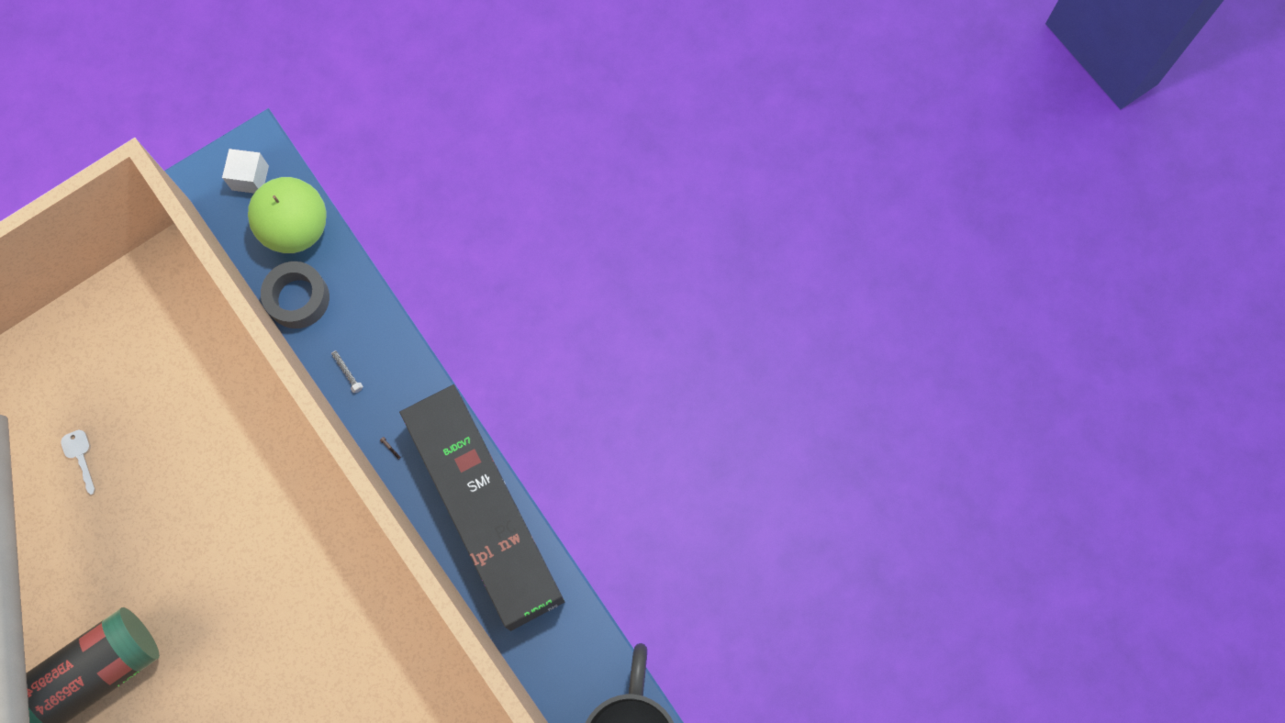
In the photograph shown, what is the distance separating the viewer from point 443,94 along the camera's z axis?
2.021m

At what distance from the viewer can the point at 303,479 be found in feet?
3.318

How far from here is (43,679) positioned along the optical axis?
927 millimetres

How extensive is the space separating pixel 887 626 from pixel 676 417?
41.3 centimetres

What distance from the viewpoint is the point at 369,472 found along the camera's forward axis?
0.948 m

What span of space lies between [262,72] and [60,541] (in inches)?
47.15

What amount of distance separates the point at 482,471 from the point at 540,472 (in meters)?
0.890

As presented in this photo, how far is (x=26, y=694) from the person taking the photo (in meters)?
0.915

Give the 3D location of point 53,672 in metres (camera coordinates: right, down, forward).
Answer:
(-0.418, 0.221, 0.929)

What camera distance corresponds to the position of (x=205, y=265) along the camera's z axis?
3.069ft

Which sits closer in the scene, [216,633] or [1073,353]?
[216,633]

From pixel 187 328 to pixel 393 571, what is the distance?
26.0cm

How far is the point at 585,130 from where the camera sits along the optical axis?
2003 millimetres

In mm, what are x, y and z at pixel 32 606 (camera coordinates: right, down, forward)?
(-460, 185, 986)

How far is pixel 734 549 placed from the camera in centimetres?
182.7

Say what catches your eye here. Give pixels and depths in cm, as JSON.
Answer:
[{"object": "box", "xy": [482, 508], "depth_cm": 96.4}, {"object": "bolt", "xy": [347, 372], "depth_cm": 103.1}]

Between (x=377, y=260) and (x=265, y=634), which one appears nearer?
(x=265, y=634)

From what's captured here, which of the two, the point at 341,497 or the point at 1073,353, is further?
the point at 1073,353
